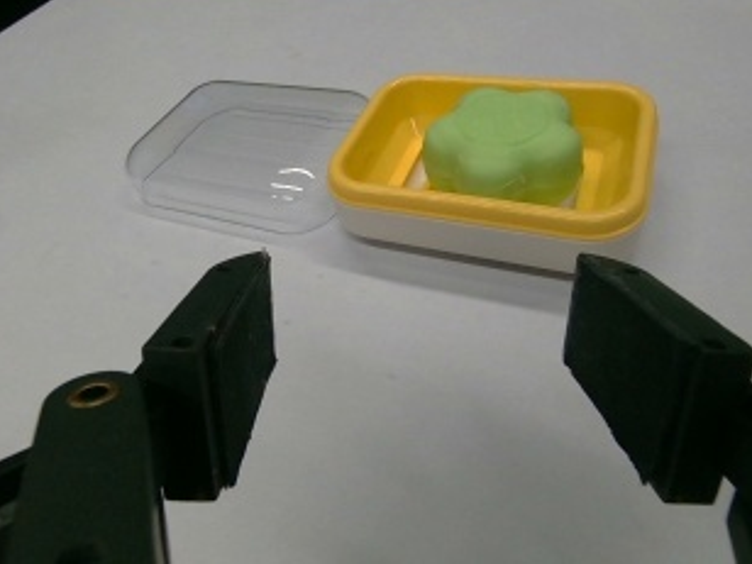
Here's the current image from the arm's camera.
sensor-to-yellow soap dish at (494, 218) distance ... 0.200 m
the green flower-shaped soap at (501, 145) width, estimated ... 0.063 m
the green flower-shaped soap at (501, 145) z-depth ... 0.205 m
